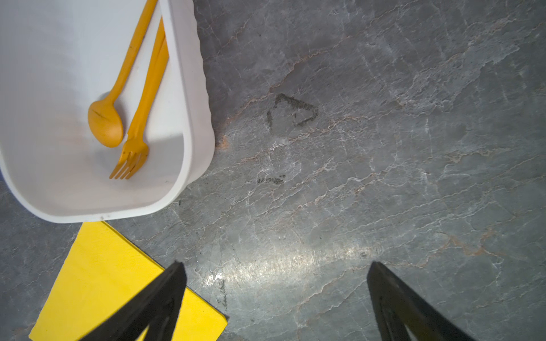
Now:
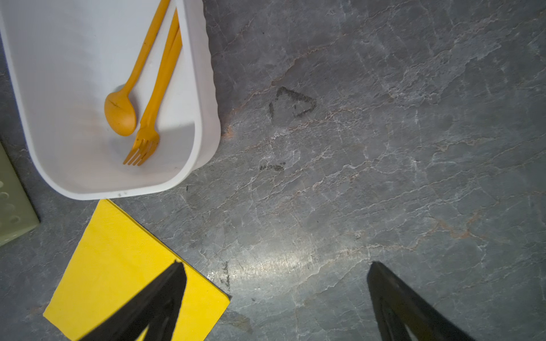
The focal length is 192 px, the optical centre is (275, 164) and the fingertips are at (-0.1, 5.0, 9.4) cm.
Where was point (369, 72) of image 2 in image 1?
[375, 77]
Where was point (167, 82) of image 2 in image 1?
[155, 89]
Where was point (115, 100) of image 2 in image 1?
[100, 109]
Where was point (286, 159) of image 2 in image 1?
[286, 172]
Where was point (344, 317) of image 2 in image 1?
[349, 338]
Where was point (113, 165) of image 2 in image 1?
[99, 180]
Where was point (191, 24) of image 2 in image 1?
[178, 27]
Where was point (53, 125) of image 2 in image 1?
[29, 139]
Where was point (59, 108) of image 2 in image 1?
[35, 120]
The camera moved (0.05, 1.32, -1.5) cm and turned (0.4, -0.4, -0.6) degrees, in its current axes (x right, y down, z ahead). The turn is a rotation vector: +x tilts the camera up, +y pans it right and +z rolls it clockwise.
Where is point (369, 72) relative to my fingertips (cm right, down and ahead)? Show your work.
Match in image 1: (375, 77)
Lens distortion: small
Corrected for the turn = (375, 77) rotated by (-0.4, 0.4, 0.6) degrees = (377, 79)
Parallax in x = 377 − 369 = 8 px, too small to triangulate
Estimated depth ≈ 18.4 cm
Right of the camera ≈ 8.9 cm
Down from the camera ≈ -8.3 cm
From the fingertips = (right, down, depth) − fingertips = (8.9, -8.3, 18.4) − (-0.1, 5.0, 9.4) = (9.0, -13.3, 9.0) cm
If I closed now, would that point be between the fingertips? no
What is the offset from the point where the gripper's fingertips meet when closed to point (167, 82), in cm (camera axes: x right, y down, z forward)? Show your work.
Match in image 1: (155, 89)
Lens distortion: small
Corrected for the turn = (155, 89) rotated by (-0.4, 0.4, 0.6) degrees = (158, 90)
Parallax in x = 158 − 167 = -9 px, too small to triangulate
Estimated depth ≈ 20.6 cm
Right of the camera ≈ -11.7 cm
Down from the camera ≈ -8.3 cm
From the fingertips = (right, down, depth) − fingertips = (-11.7, -8.3, 20.6) − (-0.1, 5.0, 9.4) = (-11.6, -13.3, 11.2) cm
If I closed now, would that point be between the fingertips? no
